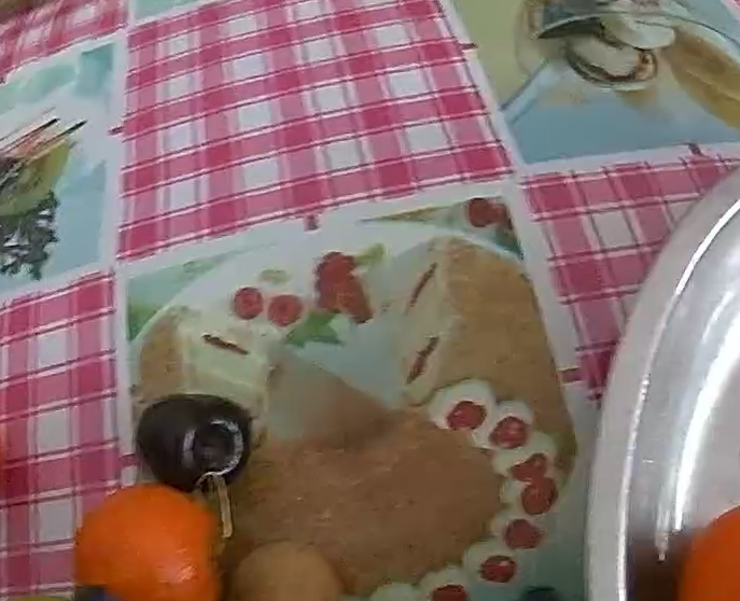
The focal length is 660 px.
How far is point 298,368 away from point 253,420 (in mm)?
18

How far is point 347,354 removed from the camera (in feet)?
0.567

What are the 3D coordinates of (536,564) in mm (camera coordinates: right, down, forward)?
(40, 60, 142)

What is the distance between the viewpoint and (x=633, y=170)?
0.191m

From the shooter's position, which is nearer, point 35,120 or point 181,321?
point 181,321

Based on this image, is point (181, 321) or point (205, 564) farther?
point (181, 321)

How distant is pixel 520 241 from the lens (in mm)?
183

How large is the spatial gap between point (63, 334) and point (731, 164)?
0.717 feet

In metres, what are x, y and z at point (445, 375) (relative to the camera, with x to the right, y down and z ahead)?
(0.019, 0.019, 0.167)

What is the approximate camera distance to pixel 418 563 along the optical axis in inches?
5.72

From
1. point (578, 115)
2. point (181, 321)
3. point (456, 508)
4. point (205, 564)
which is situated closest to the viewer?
point (205, 564)

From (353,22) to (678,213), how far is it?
0.135 m

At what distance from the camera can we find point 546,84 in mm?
212

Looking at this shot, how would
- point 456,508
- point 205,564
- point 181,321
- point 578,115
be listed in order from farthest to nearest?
point 578,115, point 181,321, point 456,508, point 205,564

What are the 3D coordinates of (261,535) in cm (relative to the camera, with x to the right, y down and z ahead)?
(-2.6, 5.7, 15.3)

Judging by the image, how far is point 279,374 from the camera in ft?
0.566

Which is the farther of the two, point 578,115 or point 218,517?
point 578,115

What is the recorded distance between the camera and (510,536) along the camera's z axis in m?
0.146

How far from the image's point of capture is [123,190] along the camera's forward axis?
21.3 cm

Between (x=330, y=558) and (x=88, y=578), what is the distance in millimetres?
57

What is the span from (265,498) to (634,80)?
0.183 meters

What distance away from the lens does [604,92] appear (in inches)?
8.20

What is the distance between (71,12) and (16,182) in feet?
0.345
